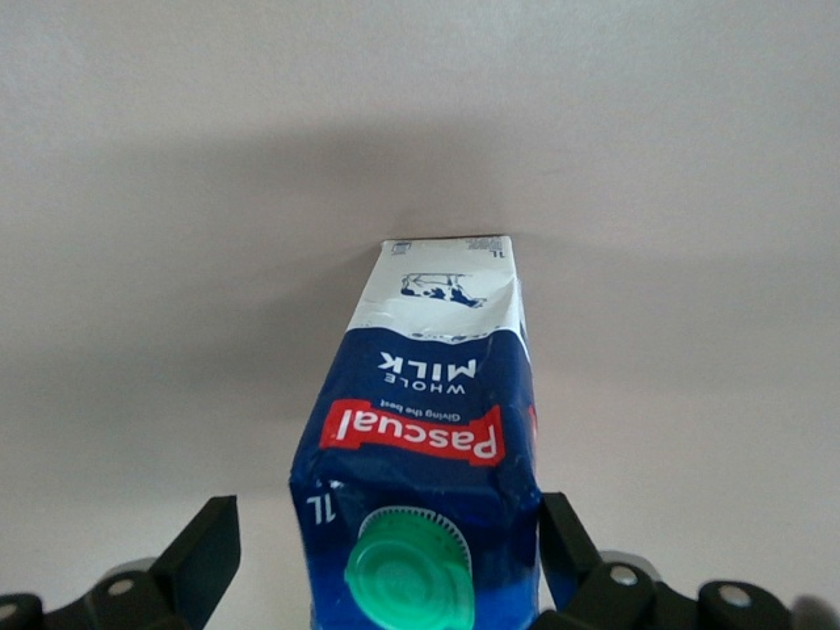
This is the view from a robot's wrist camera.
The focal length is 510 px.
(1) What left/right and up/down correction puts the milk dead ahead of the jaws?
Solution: 1 cm to the right and 3 cm up, then it's aligned.
